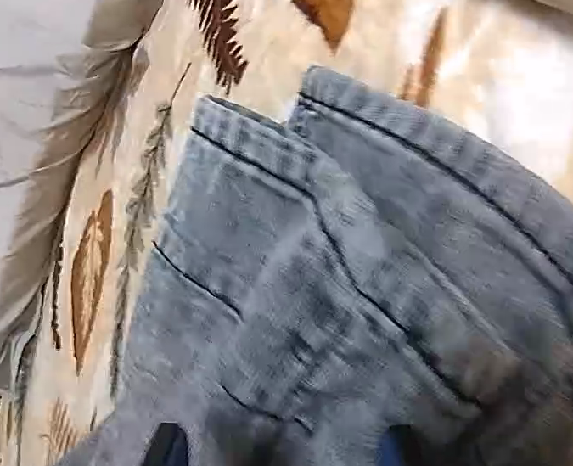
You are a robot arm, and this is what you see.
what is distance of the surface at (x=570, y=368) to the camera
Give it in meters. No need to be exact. about 0.10 meters
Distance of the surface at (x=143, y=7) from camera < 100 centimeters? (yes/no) yes
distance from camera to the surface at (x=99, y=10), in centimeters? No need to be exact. about 50 centimeters
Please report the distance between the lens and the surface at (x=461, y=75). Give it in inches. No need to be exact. about 7 inches
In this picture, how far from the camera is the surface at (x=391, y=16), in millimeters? about 203 millimeters
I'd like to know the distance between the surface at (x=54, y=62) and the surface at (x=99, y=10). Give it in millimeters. about 73 millimeters
